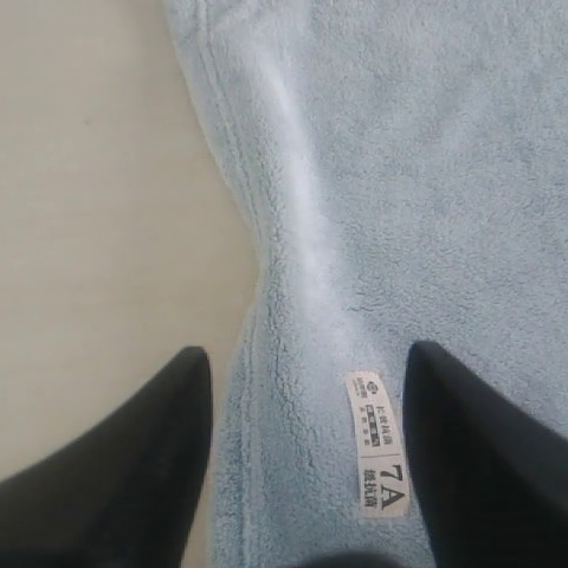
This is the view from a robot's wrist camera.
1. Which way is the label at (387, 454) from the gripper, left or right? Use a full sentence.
Relative to the end effector, the label at (387, 454) falls on the right.
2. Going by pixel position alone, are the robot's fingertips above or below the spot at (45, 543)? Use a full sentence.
The robot's fingertips appear above the spot at (45, 543) in the picture.
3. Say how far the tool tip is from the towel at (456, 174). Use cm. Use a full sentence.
Right now, the towel at (456, 174) is 20.5 cm from the gripper tips.
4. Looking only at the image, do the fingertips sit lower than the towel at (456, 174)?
Yes.
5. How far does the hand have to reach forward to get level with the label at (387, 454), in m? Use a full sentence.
The forward distance from the fingertips along the gripper's pointing direction to the label at (387, 454) is 0.116 m.
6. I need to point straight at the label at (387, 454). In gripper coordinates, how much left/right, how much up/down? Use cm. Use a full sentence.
To line the gripper up with the label at (387, 454) in its own frame, it should move 3.4 cm right and 10.5 cm down.
